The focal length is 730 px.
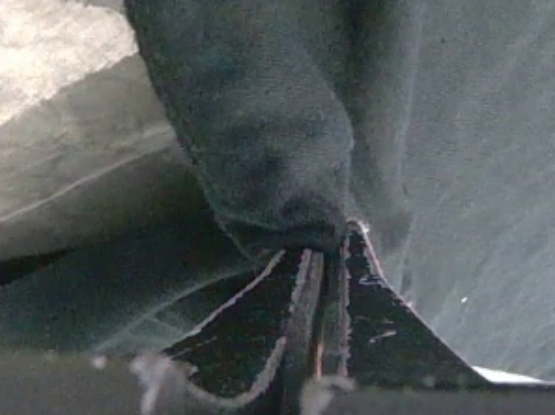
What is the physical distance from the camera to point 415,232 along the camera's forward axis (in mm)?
245

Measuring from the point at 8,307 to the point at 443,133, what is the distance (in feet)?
0.389

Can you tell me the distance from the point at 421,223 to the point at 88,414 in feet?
0.710

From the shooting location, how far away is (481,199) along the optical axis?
0.835 feet

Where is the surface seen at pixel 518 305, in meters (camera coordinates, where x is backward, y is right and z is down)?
(-0.386, 0.130, 0.053)

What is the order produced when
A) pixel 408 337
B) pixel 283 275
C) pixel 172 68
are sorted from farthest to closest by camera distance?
pixel 172 68
pixel 283 275
pixel 408 337

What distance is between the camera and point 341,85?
6.36 inches

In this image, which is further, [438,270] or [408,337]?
[438,270]

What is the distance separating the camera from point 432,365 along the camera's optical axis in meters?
0.078

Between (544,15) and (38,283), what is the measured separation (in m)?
0.139

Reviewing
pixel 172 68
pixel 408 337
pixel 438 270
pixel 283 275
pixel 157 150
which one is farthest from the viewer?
pixel 438 270

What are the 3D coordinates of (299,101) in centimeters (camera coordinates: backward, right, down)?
(-14.3, 0.5, -2.1)

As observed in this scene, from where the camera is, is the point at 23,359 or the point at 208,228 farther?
the point at 208,228

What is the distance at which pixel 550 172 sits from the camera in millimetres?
266

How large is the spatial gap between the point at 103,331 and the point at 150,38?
72 millimetres

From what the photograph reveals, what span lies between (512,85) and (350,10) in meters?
0.075

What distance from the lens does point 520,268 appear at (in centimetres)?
33.6

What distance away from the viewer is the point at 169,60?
0.133 m

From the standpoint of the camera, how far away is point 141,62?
0.467 ft

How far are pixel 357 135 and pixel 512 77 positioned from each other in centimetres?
5.6

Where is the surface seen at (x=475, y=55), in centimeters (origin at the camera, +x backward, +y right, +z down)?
(-18.1, 5.1, -3.9)

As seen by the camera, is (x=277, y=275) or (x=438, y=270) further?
(x=438, y=270)

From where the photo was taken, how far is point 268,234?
0.142m
